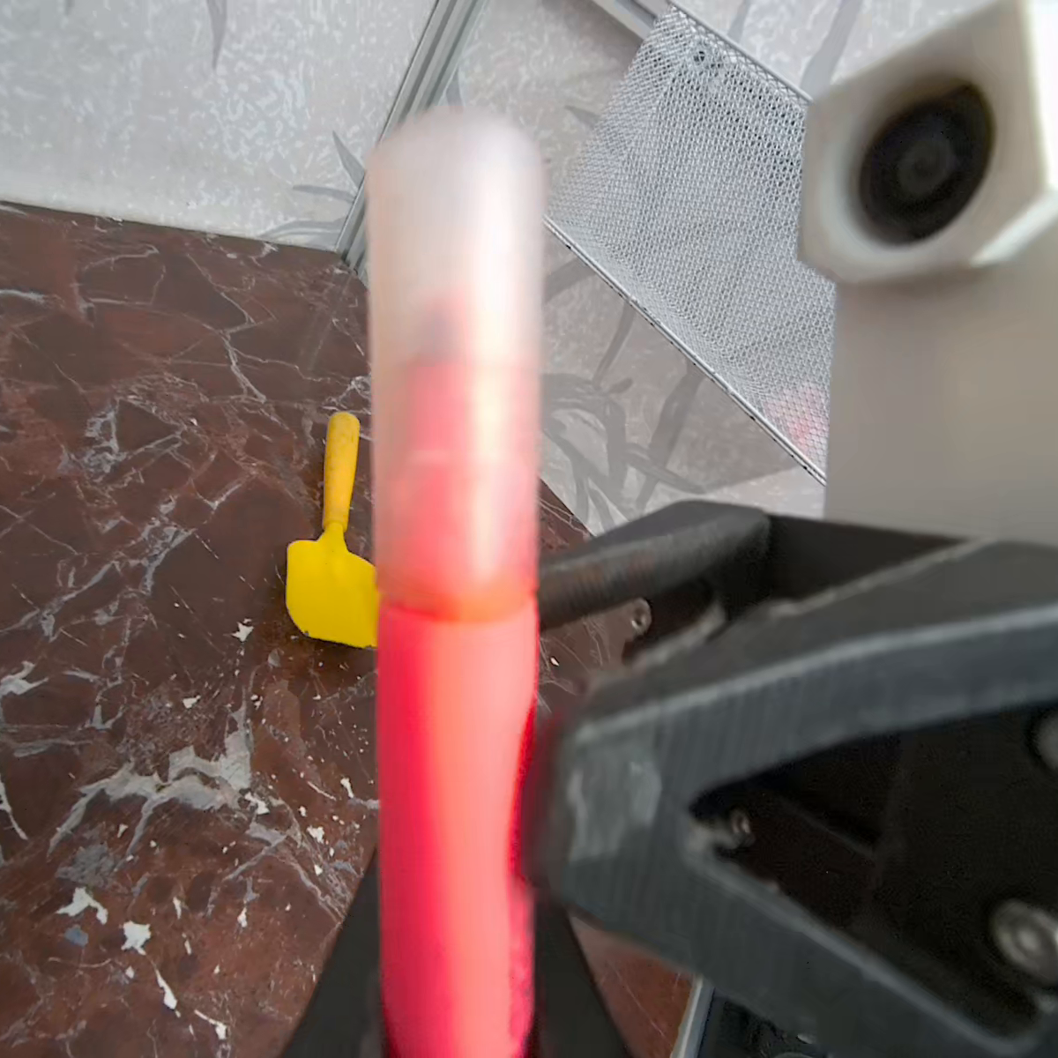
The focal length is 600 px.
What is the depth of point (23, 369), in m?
0.371
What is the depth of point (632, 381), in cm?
66.5
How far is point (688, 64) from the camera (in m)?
0.496
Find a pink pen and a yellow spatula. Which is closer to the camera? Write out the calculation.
Pink pen: pixel (424, 284), depth ≈ 4.5 cm
Yellow spatula: pixel (331, 592), depth ≈ 37.8 cm
Depths: 4.5 < 37.8
Answer: pink pen
